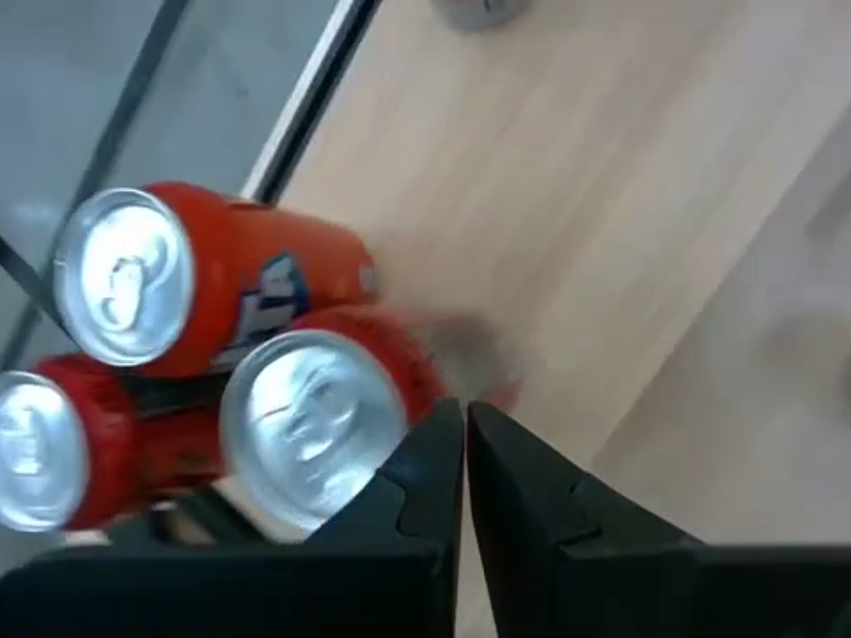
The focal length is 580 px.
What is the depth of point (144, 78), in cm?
146.2
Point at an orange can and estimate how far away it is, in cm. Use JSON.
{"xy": [190, 266], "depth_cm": 16.5}
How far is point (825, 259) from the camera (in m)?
0.247
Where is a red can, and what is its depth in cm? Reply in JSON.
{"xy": [96, 443], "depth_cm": 18.4}
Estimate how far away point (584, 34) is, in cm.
23.8
